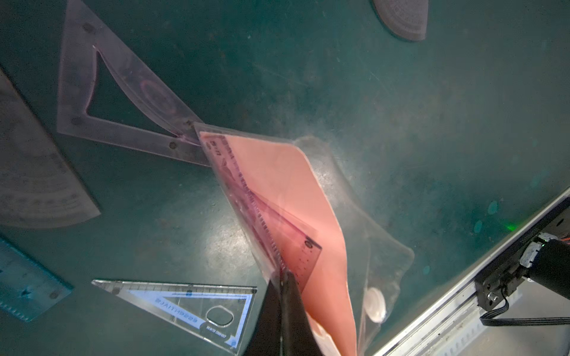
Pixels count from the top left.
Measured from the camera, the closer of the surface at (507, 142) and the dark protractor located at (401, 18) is the dark protractor located at (401, 18).
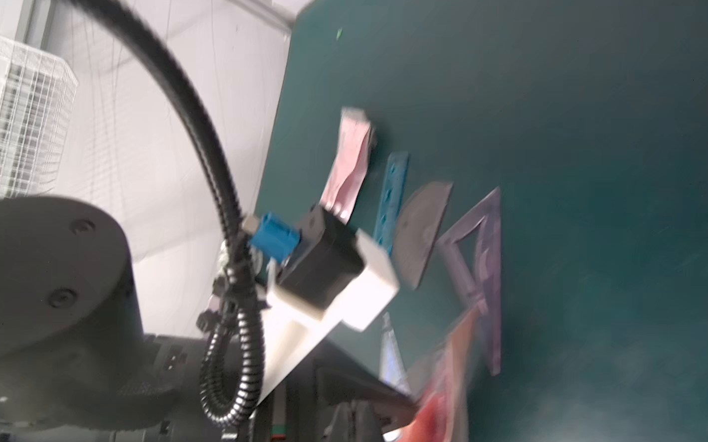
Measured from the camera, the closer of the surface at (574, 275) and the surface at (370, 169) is the surface at (574, 275).
